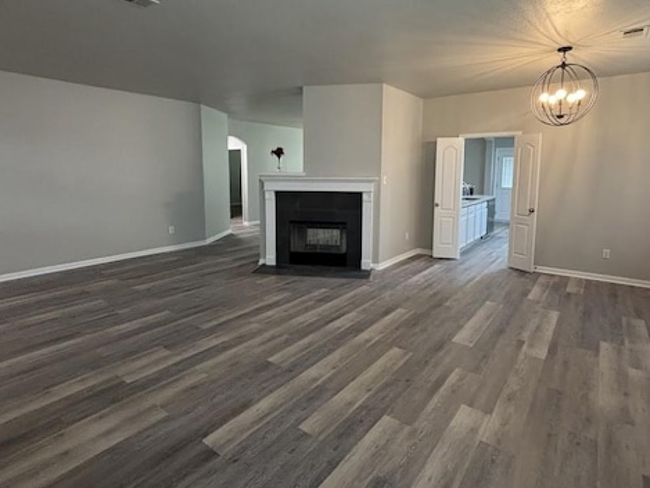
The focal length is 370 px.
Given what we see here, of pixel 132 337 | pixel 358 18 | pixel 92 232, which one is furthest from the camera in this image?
pixel 92 232

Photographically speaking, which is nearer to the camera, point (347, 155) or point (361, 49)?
point (361, 49)

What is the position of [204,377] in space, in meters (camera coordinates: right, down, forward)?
(-0.86, 0.94, 2.77)

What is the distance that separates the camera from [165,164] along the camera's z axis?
6.58 m

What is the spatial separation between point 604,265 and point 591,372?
2.99 metres

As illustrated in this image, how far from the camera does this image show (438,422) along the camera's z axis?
2.30 metres

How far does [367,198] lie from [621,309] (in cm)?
323

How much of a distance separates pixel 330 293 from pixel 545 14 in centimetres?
347

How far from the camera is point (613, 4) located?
248cm

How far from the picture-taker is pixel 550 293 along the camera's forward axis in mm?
4574

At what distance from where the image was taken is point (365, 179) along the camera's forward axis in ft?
17.0

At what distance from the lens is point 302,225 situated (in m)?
5.68

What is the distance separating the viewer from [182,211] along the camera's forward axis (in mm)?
7033

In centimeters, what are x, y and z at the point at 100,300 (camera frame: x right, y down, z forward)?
(-255, 61, 433)

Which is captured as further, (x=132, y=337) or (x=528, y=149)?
(x=528, y=149)

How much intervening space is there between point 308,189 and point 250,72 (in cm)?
178

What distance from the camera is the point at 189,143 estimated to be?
272 inches

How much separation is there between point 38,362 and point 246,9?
10.4 ft

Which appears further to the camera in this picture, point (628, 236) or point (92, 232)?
point (92, 232)

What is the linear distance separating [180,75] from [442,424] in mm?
4918

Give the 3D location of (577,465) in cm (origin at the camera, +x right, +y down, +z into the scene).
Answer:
(130, 112, 197)

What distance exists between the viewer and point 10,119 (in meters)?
4.76

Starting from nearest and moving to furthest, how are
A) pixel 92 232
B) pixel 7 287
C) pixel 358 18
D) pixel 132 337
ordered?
pixel 358 18
pixel 132 337
pixel 7 287
pixel 92 232
